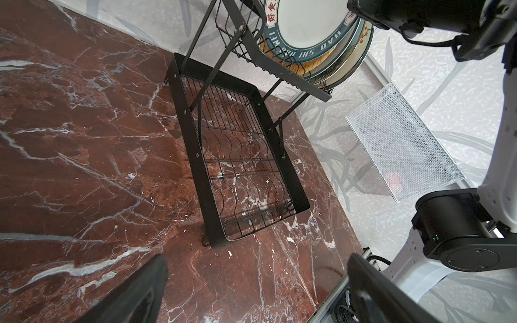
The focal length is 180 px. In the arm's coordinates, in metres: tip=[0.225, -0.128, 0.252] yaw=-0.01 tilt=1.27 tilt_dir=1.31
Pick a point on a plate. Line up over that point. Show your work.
Plate: at (306, 43)
Going straight down, the gripper lands at: (140, 302)
Gap right in the picture ≈ 0.091 m
Gap up in the picture ≈ 0.379 m
Picture right, in the arm's axes = (cos(yaw), sin(yaw)) = (cos(-0.01), sin(-0.01)) = (1.000, -0.010)
Picture up, in the arm's axes = (-sin(yaw), cos(yaw)) = (0.010, 1.000)
Move = gap right * picture right + gap up * picture up = 0.091 * (1.000, -0.010) + 0.379 * (0.010, 1.000) = (0.095, 0.378) m
New position = tip + move = (0.225, -0.128) + (0.095, 0.378) = (0.320, 0.250) m
Distance to move = sqrt(0.095^2 + 0.378^2) = 0.390 m
Lined up already (within 0.02 m)? 0.390 >= 0.02, so no
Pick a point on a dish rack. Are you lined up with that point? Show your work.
Dish rack: at (250, 191)
Going straight down, the gripper lands at: (140, 302)
Gap right in the picture ≈ 0.173 m
Gap up in the picture ≈ 0.225 m
Picture right, in the arm's axes = (cos(yaw), sin(yaw)) = (cos(-0.01), sin(-0.01)) = (1.000, -0.010)
Picture up, in the arm's axes = (-sin(yaw), cos(yaw)) = (0.010, 1.000)
Move = gap right * picture right + gap up * picture up = 0.173 * (1.000, -0.010) + 0.225 * (0.010, 1.000) = (0.175, 0.223) m
New position = tip + move = (0.225, -0.128) + (0.175, 0.223) = (0.400, 0.095) m
Distance to move = sqrt(0.175^2 + 0.223^2) = 0.283 m
Lined up (within 0.02 m)? 0.283 >= 0.02, so no
